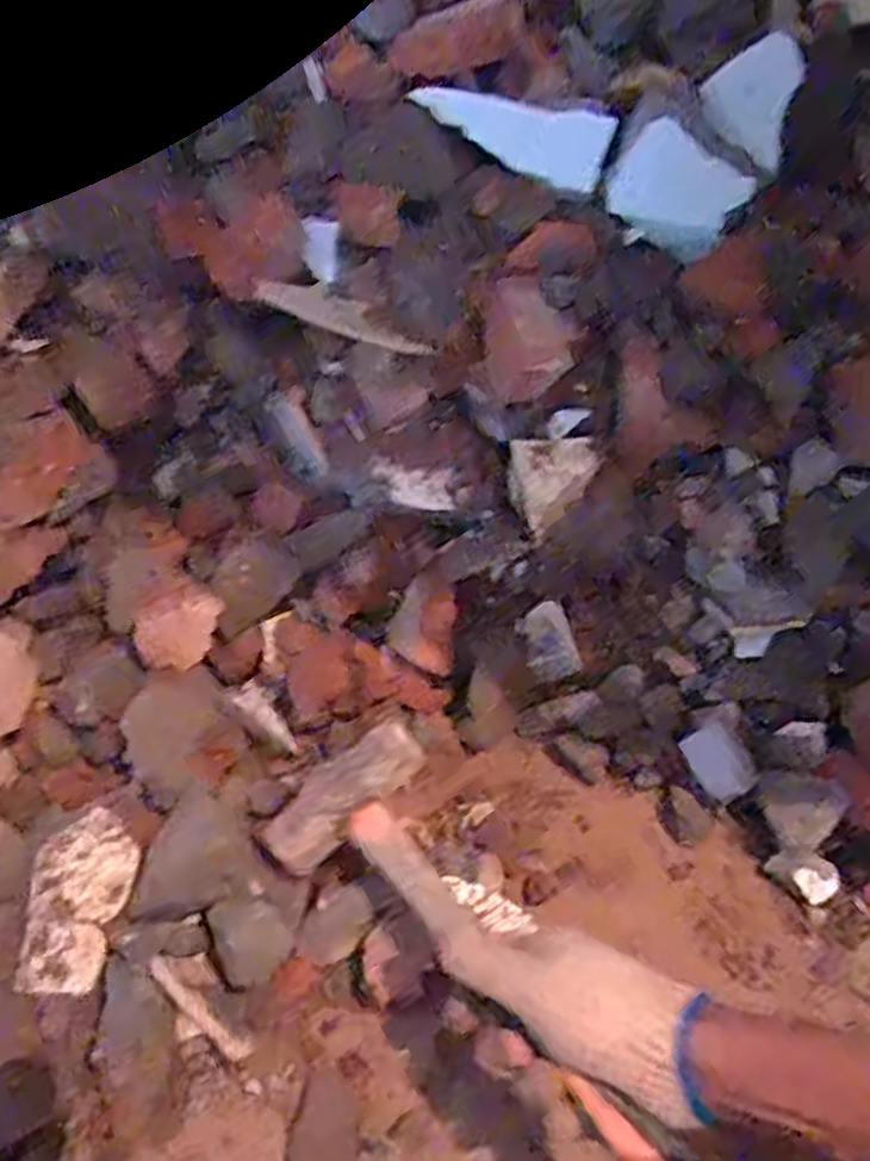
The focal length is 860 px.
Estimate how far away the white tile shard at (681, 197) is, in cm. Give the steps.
Edge pixels: (621, 154), (723, 230)
Physical span ≈ 10.1 cm
Span in pixels = sqrt((723 - 621)^2 + (230 - 154)^2) = 127 px
Depth = focal length * physical span / span in pixels = 860 * 10.1 / 127 = 68.4 cm
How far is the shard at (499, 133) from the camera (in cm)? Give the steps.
Edge pixels: (407, 97), (610, 149)
Physical span ≈ 16.3 cm
Span in pixels = sqrt((610 - 407)^2 + (149 - 97)^2) = 210 px
Depth = focal length * physical span / span in pixels = 860 * 16.3 / 210 = 66.8 cm
